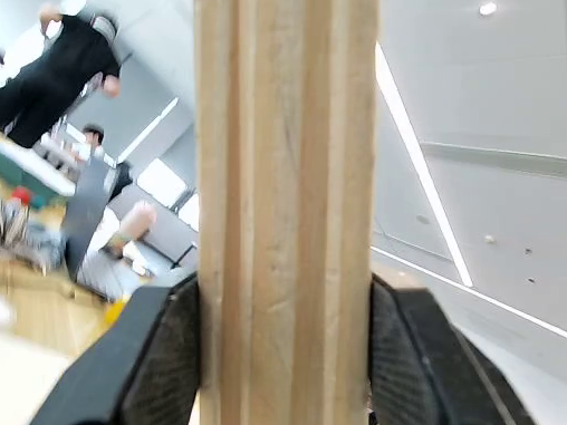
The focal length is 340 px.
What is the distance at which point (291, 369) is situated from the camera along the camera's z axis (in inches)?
3.04

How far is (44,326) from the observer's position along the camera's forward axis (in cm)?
46.1

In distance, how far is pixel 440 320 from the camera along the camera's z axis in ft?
0.209

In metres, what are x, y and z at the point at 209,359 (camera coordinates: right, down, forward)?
(-0.018, 0.036, 0.080)

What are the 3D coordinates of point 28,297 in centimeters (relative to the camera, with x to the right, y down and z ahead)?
(-39.2, 13.0, 50.2)

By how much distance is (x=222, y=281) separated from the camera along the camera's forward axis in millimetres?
78

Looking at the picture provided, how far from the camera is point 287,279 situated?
0.075 m

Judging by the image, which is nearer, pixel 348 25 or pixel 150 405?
pixel 150 405

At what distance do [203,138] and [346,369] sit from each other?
0.064 m

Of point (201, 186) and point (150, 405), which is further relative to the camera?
point (201, 186)

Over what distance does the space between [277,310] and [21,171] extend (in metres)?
1.058

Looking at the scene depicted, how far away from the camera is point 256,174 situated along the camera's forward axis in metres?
0.077

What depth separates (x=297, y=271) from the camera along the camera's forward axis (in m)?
0.075

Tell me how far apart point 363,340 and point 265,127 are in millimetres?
54

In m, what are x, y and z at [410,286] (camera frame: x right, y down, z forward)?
(0.027, 0.016, 0.073)

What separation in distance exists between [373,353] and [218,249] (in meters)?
0.044

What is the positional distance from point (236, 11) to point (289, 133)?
0.029 m

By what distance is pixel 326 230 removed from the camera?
0.075 m

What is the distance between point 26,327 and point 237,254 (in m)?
0.510

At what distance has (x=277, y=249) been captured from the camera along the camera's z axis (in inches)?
2.97
